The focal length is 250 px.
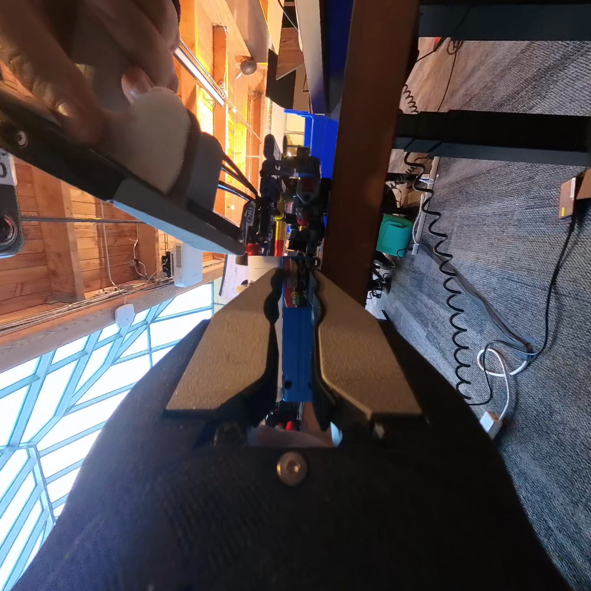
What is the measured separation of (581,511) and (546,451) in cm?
13.3

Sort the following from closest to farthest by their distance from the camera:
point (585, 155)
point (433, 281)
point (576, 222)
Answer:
point (585, 155) < point (576, 222) < point (433, 281)

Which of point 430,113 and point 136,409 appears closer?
point 136,409

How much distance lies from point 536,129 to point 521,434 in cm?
86.8

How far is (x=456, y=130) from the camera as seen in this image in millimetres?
416

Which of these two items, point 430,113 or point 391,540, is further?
point 430,113

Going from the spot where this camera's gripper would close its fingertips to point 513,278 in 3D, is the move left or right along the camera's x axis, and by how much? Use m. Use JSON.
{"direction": "right", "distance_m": 0.793}

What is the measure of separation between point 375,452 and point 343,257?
0.400 feet

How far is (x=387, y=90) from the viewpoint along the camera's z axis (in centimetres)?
13.4

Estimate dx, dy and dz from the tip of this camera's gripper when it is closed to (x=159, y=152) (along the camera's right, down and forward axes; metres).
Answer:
(-0.066, -0.055, -0.031)

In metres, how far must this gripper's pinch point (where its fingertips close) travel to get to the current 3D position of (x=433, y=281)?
1.619

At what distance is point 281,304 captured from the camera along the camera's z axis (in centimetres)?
16.5

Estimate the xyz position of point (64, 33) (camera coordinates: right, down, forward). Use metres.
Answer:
(-0.112, -0.127, 0.120)

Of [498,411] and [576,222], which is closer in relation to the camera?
[576,222]

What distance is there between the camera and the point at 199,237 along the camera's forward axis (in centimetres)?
13.3

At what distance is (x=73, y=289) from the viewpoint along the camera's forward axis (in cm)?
257.0

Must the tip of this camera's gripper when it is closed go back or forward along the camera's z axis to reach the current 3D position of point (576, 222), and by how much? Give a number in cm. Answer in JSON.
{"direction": "forward", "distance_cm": 54.4}

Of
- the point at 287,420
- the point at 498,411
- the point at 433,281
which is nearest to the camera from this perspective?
the point at 287,420

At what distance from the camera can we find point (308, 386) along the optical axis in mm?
170

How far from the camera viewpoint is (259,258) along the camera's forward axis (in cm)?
15.6

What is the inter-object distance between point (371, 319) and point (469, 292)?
1.315m

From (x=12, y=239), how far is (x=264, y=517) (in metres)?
0.232

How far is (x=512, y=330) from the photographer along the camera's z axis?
86.9 cm

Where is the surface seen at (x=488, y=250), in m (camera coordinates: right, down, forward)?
(0.818, -0.191, 1.050)

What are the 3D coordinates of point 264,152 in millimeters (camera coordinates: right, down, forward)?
(-21, -97, 167)

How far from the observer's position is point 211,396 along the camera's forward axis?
0.068 meters

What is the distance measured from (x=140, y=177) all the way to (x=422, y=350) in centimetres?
172.9
